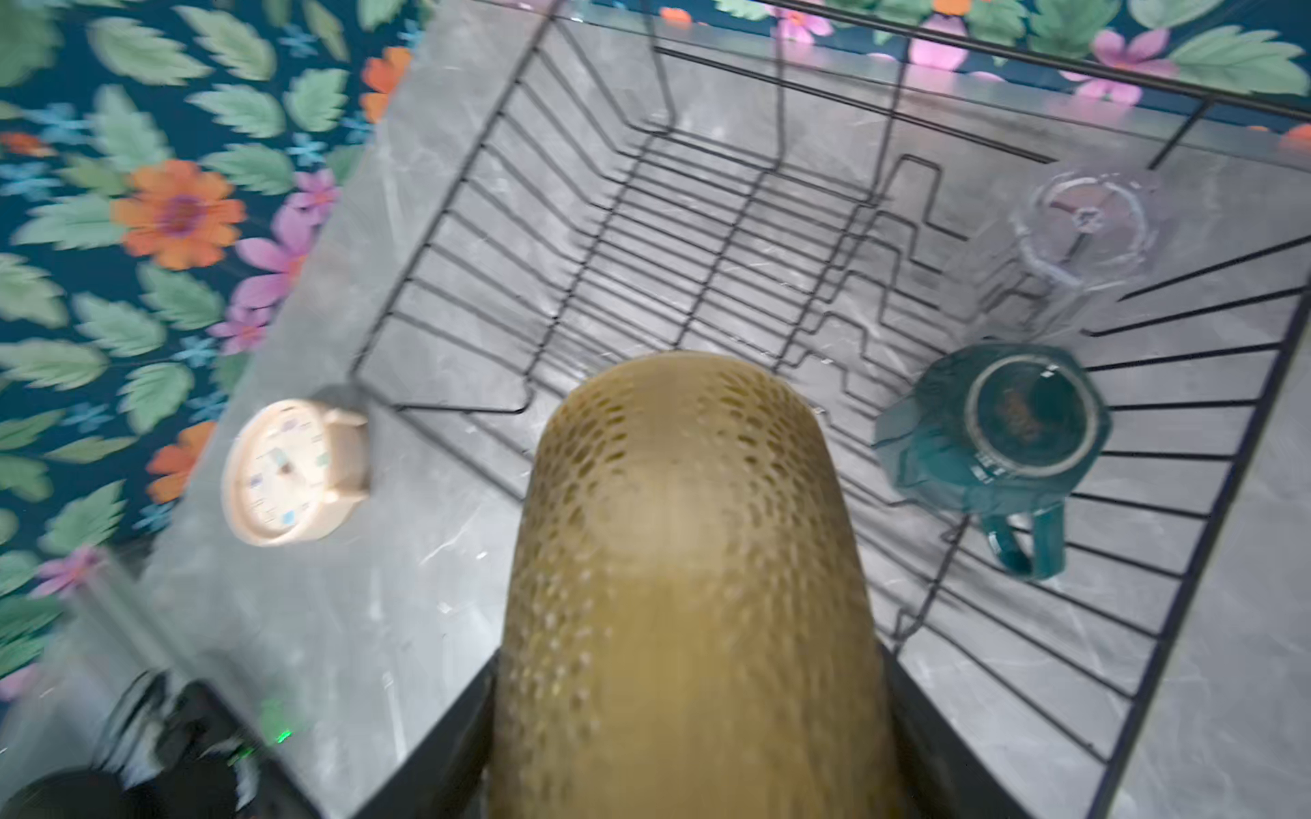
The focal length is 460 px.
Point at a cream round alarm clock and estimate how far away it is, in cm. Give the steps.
Position in the image: (298, 458)
Edges: (224, 472), (367, 472)
Size in pixels = 367 - 224 = 143 px
Actual size ~ 13.8 cm
Depth = focal length * actual size / size in pixels = 460 * 13.8 / 143 = 44.4 cm
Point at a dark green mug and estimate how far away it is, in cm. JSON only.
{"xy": [994, 436], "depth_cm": 19.0}
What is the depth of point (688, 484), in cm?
7.0
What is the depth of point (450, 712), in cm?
6.9
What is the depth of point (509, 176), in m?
0.465
